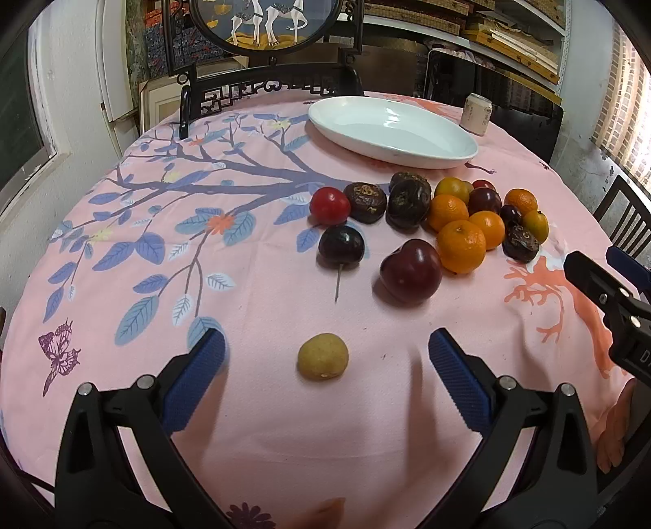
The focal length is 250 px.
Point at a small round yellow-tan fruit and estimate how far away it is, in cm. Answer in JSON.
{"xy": [324, 353], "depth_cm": 11.5}
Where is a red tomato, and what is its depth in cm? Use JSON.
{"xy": [328, 204], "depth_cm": 18.8}
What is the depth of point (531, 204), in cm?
21.0
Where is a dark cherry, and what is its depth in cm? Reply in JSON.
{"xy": [342, 243], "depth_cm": 16.3}
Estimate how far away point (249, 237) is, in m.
0.191
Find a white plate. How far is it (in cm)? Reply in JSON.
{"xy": [396, 133], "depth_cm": 35.0}
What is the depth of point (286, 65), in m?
0.390
